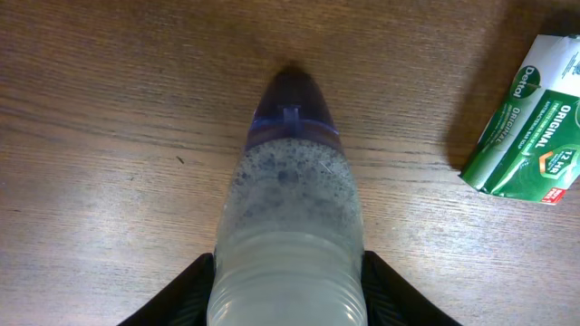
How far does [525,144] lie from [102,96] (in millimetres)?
238

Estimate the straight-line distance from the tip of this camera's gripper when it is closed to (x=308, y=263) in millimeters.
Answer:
24

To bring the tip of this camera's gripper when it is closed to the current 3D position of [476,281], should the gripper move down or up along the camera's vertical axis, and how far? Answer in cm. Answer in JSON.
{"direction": "down", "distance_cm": 6.4}

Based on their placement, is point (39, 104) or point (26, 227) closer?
point (39, 104)

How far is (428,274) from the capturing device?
0.780 ft

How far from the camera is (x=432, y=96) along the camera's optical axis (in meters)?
0.172

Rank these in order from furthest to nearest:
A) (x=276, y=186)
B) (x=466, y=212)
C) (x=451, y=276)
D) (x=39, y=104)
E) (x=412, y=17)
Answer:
1. (x=451, y=276)
2. (x=466, y=212)
3. (x=39, y=104)
4. (x=412, y=17)
5. (x=276, y=186)

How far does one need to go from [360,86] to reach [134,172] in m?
0.156

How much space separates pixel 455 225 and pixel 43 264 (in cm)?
32.4

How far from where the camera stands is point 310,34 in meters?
0.157

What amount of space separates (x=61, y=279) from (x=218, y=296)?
25.1 centimetres

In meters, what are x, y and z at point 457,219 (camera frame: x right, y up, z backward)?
(0.121, -0.041, -0.212)

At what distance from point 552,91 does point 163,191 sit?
0.756ft

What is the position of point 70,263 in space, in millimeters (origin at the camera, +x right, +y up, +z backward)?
(-178, -81, -235)

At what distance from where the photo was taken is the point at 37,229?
21.9cm

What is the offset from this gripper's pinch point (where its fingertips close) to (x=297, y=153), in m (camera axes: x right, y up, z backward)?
(0.003, 0.037, -0.001)

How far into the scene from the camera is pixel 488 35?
6.16 inches

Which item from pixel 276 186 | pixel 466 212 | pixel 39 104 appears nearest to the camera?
pixel 276 186

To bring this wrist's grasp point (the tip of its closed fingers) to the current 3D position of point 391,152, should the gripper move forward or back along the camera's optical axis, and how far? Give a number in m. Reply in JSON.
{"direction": "forward", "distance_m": 0.093}

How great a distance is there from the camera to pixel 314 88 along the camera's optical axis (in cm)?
16.9

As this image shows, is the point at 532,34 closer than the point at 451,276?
Yes

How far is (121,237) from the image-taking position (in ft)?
0.730

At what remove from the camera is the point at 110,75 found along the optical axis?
0.168 metres

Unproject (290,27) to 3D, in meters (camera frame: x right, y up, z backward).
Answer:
(0.000, 0.072, -0.156)

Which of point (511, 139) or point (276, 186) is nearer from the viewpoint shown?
point (276, 186)

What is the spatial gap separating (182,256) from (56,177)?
0.338 feet

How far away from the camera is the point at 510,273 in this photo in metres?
0.237
